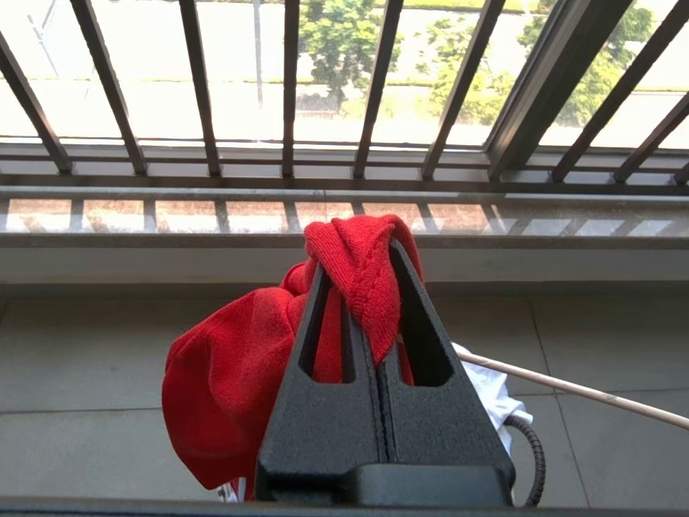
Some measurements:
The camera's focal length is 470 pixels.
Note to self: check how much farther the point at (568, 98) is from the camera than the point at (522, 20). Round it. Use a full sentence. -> Seen from the camera, the point at (568, 98) lies further off than the point at (522, 20) by about 12 centimetres.
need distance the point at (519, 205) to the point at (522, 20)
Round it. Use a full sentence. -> The segment joining the point at (519, 205) and the point at (522, 20) has a length of 36 centimetres.
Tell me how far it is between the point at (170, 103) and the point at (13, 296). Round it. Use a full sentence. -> The vector from the point at (170, 103) to the point at (13, 296) has a length of 62 centimetres.
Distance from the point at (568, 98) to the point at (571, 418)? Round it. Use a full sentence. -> The distance of the point at (571, 418) from the point at (568, 98) is about 67 centimetres.
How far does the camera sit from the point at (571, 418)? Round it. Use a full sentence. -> The z-distance from the camera to the point at (571, 418) is 103 centimetres.
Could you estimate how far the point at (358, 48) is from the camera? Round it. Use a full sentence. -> In camera coordinates, the point at (358, 48) has a depth of 68 centimetres.
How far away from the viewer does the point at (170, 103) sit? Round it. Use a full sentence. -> The point at (170, 103) sits 74 centimetres from the camera.
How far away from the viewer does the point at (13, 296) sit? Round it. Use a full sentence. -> Looking through the camera, the point at (13, 296) is about 99 centimetres away.
